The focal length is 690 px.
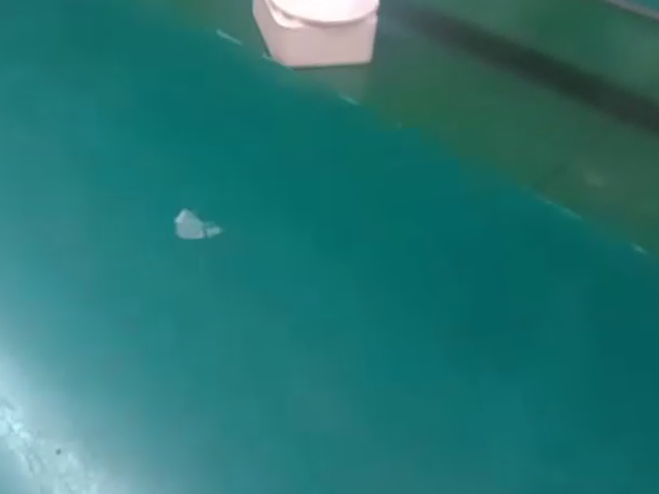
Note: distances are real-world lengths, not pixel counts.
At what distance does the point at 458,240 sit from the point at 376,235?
108 mm

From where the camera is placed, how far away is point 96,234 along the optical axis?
972mm

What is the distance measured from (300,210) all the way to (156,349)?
277 millimetres

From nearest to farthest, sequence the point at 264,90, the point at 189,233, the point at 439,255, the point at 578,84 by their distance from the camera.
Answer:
the point at 189,233 < the point at 578,84 < the point at 439,255 < the point at 264,90

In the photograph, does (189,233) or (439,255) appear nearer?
(189,233)

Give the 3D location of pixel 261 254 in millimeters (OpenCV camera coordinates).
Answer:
(-93, 10, 917)

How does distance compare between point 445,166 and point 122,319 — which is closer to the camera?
point 445,166

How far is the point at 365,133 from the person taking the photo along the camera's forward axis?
878mm

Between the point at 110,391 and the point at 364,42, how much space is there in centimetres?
60.7

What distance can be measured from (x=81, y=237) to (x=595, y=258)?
27.07 inches

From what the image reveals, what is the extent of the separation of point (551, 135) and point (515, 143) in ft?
0.138

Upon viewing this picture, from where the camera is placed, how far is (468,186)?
80.7 cm

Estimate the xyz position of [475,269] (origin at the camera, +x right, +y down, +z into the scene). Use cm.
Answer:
(16.3, 2.6, 78.8)

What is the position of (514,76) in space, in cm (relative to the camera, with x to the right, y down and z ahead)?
(19.7, -18.3, 76.0)

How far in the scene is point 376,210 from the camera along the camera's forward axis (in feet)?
2.853

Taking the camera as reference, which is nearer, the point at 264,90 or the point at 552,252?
the point at 552,252

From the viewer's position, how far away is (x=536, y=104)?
74.0 cm

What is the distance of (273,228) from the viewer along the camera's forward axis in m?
0.916

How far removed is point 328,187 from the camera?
2.934 ft

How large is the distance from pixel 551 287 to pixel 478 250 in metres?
0.095

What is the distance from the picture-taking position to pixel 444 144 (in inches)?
32.67

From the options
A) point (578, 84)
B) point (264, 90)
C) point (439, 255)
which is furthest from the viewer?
point (264, 90)

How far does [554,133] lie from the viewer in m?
0.727
